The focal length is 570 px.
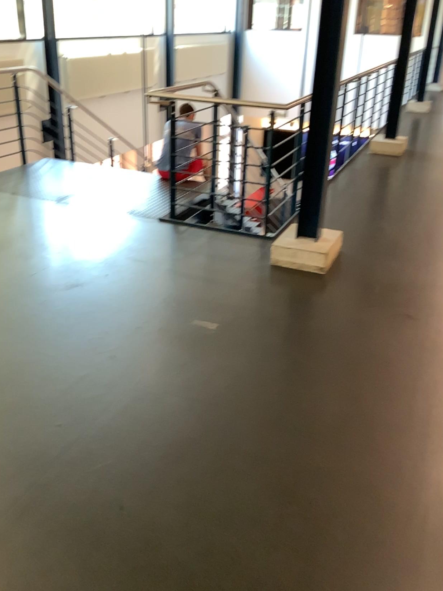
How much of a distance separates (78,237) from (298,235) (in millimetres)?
1634

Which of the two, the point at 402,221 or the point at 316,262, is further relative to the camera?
the point at 402,221

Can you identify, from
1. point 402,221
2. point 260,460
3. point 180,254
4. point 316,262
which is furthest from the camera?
point 402,221

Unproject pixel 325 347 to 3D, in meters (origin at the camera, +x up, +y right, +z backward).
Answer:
(-0.27, 0.54, -2.98)

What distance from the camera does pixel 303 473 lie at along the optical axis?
2.15 m

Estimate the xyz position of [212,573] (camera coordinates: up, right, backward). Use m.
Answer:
(-0.84, -0.03, -1.76)

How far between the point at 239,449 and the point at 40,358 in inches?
44.1

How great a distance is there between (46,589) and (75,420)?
2.53 feet

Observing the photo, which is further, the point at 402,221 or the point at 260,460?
the point at 402,221

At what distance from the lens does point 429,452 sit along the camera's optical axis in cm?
228

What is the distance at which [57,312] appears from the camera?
3199 millimetres

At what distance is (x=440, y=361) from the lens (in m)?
2.89

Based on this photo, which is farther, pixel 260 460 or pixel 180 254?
pixel 180 254

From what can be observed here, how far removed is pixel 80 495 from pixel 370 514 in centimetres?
100

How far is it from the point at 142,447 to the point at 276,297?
152 cm

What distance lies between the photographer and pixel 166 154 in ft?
15.0

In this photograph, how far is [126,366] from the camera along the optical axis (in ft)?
9.02

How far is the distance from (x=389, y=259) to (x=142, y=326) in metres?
1.95

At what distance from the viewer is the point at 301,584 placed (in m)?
1.74

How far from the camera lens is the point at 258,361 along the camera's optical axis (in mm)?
2842

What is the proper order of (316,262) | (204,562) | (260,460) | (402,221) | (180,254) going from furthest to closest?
(402,221)
(180,254)
(316,262)
(260,460)
(204,562)

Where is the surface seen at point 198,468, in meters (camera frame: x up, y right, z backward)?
(-0.64, -0.08, -2.15)

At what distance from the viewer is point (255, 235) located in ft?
14.5
